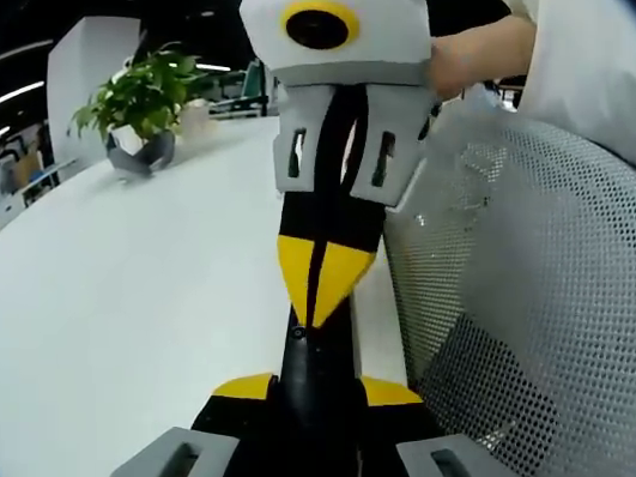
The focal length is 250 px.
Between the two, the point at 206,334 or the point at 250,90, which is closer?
the point at 206,334

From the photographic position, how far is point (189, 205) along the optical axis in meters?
0.310

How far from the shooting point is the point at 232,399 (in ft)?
0.244

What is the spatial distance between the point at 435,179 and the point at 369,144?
0.517 feet

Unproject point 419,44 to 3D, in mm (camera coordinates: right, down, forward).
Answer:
(37, -72, 68)

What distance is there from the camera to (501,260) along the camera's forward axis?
0.150 metres

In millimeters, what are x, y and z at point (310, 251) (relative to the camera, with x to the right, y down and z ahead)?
(-3, 6, 117)

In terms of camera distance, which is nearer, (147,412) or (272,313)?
(147,412)

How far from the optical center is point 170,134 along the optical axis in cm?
47.6

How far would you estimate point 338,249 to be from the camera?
0.112 metres

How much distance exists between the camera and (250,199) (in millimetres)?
318

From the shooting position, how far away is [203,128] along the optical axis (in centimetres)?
56.2

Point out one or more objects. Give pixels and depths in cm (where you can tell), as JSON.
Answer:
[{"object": "white tabletop", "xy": [103, 302]}, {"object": "black remote", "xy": [316, 404], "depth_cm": 8.9}, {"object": "potted plant", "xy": [145, 110], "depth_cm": 43.1}]

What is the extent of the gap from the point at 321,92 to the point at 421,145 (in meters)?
0.054

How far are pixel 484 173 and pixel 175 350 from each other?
0.882 ft

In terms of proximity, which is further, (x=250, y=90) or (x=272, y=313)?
(x=250, y=90)

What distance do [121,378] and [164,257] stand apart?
13.0 cm

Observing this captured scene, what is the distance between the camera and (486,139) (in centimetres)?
17.7
